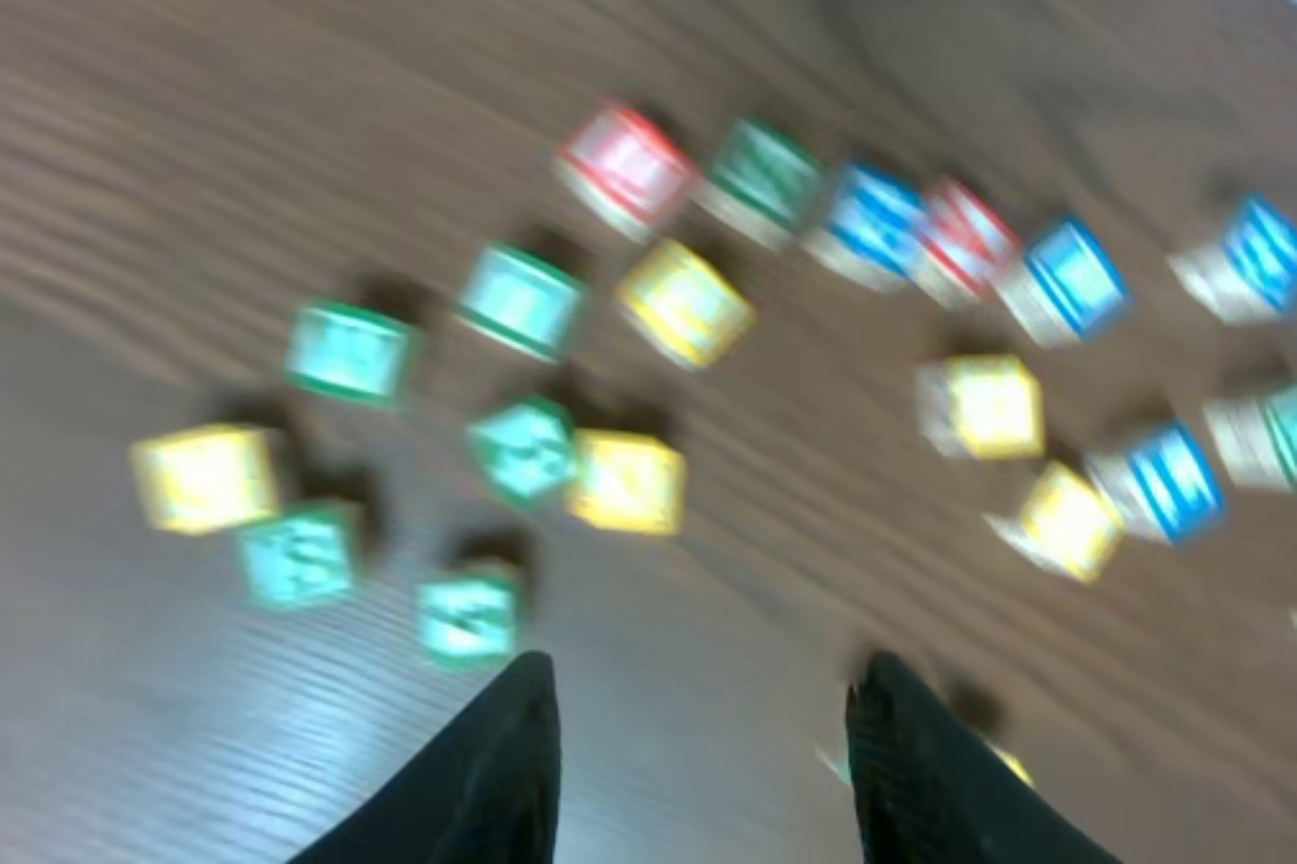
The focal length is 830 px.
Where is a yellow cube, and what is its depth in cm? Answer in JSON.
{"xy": [202, 467], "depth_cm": 27.1}
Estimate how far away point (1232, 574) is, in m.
0.365
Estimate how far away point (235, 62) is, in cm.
30.3
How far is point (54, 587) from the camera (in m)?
0.290
